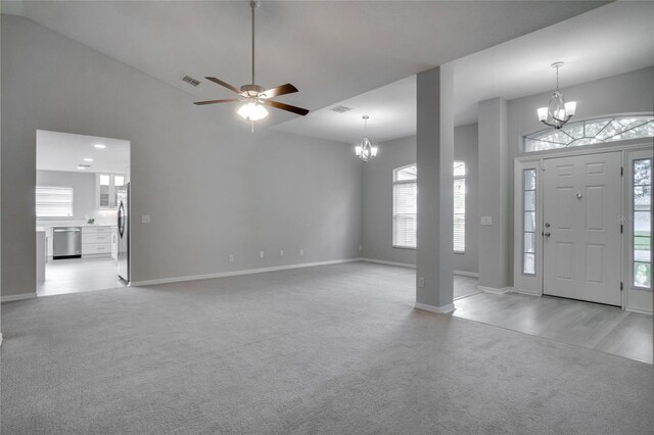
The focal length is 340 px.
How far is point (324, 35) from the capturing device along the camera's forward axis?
12.7 ft

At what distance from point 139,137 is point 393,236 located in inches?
229

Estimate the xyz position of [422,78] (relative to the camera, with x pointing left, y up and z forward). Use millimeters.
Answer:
(-1205, 1759, 4238)

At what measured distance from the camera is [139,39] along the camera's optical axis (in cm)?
480

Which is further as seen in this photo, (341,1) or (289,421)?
(341,1)

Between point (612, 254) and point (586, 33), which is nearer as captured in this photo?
point (586, 33)

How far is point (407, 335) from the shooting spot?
3.33m

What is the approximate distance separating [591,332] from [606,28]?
3044 millimetres

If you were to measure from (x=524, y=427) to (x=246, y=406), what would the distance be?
162cm

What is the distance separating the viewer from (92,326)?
362 centimetres

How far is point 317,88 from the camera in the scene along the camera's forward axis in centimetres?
510

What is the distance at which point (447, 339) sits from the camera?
127 inches

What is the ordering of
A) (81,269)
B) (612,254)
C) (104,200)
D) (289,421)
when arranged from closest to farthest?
(289,421) → (612,254) → (81,269) → (104,200)

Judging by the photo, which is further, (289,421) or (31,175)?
(31,175)

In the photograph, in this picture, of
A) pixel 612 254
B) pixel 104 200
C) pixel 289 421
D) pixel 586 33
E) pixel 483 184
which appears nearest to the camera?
pixel 289 421

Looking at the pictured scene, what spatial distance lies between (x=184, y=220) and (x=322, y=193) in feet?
11.1

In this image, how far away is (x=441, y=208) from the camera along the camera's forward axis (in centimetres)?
410

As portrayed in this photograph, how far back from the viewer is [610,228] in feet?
14.4

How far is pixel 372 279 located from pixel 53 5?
6.24 metres

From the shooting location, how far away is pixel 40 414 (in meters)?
2.00

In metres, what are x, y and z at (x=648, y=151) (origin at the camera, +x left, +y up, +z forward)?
(-3.95, 0.81, 4.13)

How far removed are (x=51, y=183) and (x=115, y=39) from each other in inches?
276

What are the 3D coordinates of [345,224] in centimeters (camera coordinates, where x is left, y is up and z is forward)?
(-49, -17, 878)
